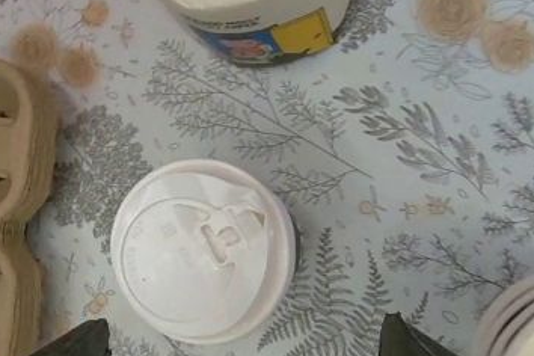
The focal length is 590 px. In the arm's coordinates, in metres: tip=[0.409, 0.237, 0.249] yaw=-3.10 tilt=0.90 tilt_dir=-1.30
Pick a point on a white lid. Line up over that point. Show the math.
White lid: pixel (204, 243)
Going straight down, the gripper lands at: (351, 286)
Error right in the image ≈ -0.055 m
Error up in the image ≈ 0.025 m
Image right, in the arm's axes = (cos(yaw), sin(yaw)) = (cos(-3.10), sin(-3.10)) = (-0.999, -0.042)
Image up, in the arm's axes = (-sin(yaw), cos(yaw)) = (0.042, -0.999)
Move = error right × image right + error up × image up = -0.055 × (-0.999, -0.042) + 0.025 × (0.042, -0.999) = (0.056, -0.023) m
New position = tip + move = (0.409, 0.237) + (0.056, -0.023) = (0.465, 0.214) m
Distance to move = √(0.056² + (-0.023)²) = 0.061 m
Lined up already (within 0.02 m)? 0.061 ≥ 0.02, so no
